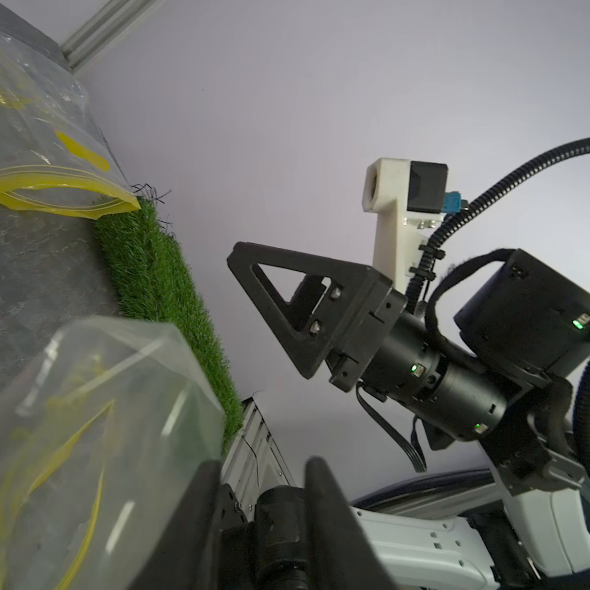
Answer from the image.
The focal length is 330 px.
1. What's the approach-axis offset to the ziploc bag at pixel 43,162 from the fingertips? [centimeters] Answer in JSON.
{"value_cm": 30.0}
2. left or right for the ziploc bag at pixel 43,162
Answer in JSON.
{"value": "left"}
